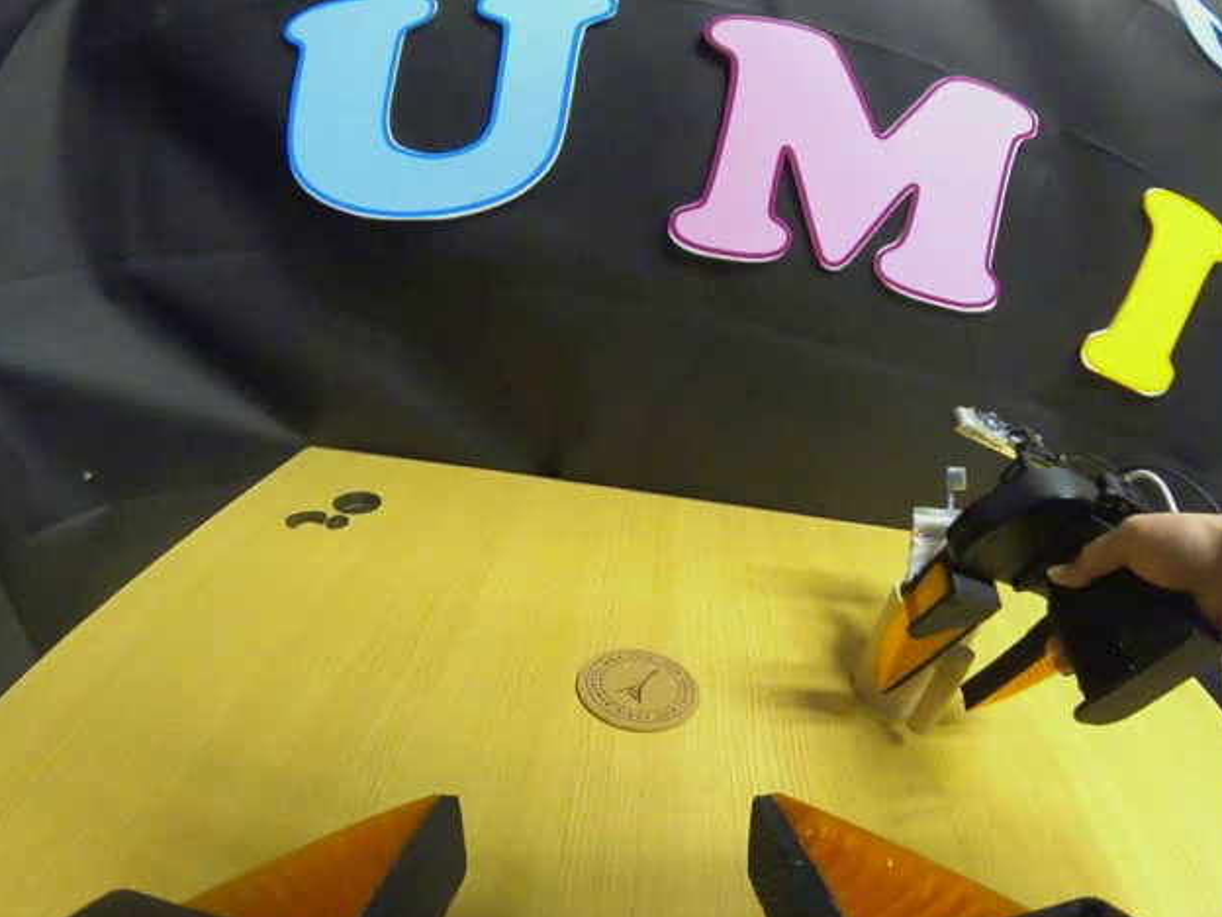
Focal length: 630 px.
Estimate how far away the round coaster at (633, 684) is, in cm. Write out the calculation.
Physical size ≈ 8.6 cm
Edges: (576, 689), (696, 689)
Size in the image = 696 − 576 = 120 px
Depth = focal length × physical size / size in the image = 630 × 8.6 / 120 = 45.1 cm
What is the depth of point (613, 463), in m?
0.719
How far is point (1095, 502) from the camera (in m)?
0.240
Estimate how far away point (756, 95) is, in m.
0.446
